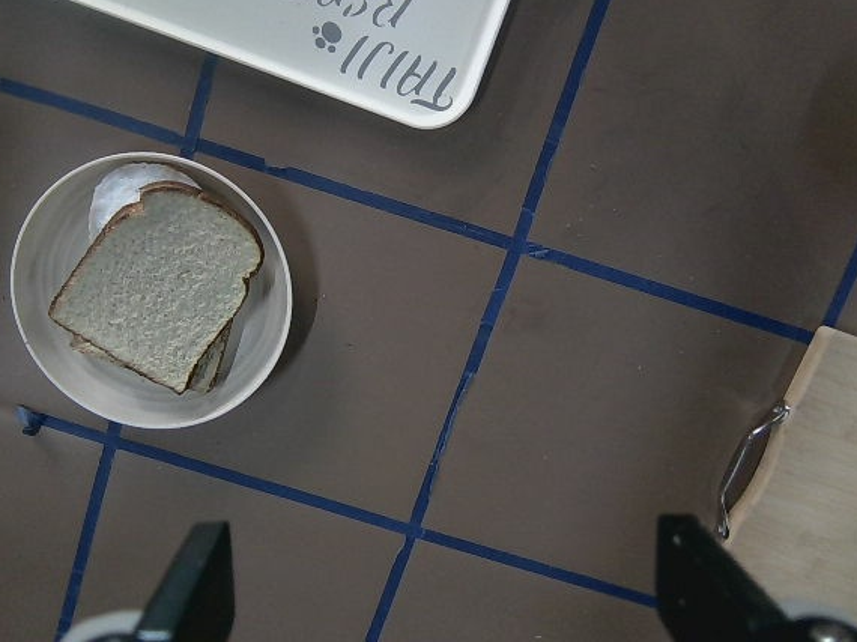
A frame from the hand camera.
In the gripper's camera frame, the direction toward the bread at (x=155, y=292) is up.
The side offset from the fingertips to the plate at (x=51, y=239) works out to 25.5 cm left.
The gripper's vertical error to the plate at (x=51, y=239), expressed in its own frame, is 5.6 cm up.
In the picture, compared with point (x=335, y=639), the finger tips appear higher.
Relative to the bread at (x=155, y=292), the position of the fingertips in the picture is lower.
